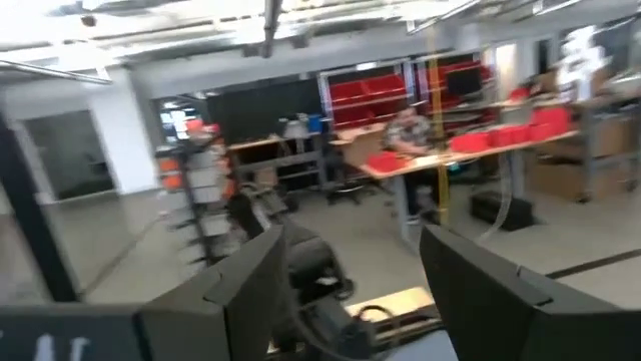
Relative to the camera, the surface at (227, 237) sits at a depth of 2.89 m.
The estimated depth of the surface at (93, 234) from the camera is 4.53 m.
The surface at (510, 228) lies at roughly 2.87 m from the camera.
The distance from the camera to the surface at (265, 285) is 0.08 m.
